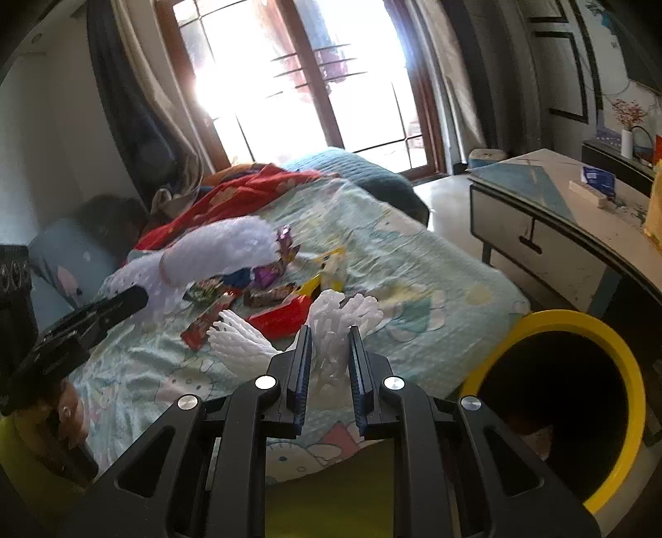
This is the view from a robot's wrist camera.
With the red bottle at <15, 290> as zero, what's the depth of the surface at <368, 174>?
no red bottle in view
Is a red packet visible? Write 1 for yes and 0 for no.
1
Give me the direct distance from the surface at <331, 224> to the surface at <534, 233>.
66.5 centimetres
